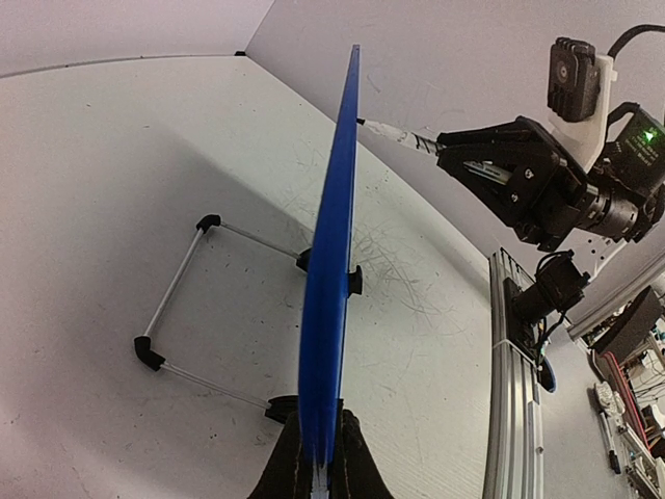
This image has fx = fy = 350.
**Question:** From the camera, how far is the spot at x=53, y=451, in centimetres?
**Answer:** 13.5 centimeters

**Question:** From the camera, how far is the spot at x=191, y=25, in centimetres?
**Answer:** 54.5 centimeters

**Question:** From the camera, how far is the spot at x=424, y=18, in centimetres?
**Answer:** 59.8 centimeters

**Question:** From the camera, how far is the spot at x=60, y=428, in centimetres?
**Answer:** 14.6 centimeters

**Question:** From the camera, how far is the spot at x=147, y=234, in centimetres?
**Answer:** 27.9 centimeters

